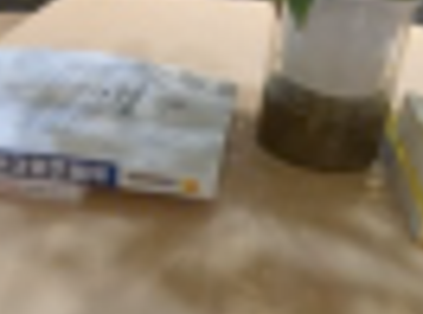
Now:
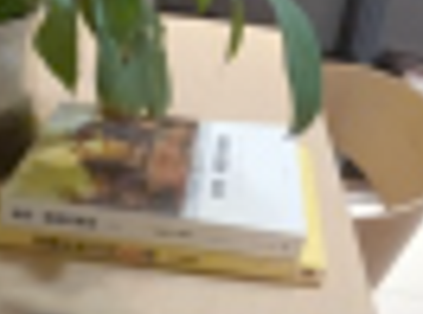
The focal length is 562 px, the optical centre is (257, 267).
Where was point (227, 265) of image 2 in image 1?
out of view
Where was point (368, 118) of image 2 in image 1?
out of view
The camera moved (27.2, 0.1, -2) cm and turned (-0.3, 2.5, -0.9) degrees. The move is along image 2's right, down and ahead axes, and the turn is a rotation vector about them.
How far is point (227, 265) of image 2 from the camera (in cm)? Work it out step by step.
Match in image 1: out of view, so can't triangulate
Depth by eye ≈ 37.7 cm
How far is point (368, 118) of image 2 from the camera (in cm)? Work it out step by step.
Match in image 1: out of view, so can't triangulate
Depth by eye ≈ 85.6 cm
